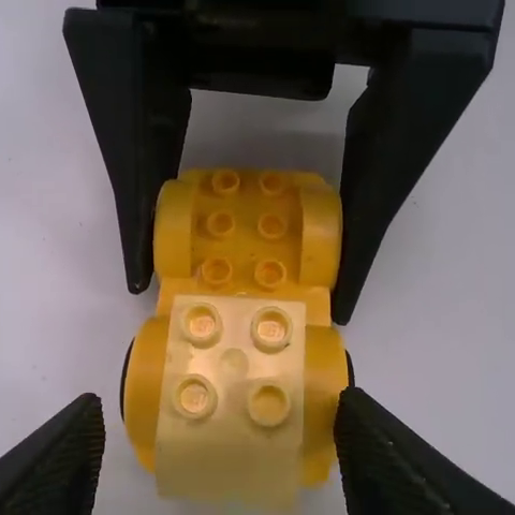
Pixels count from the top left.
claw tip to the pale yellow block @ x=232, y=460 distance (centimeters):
1
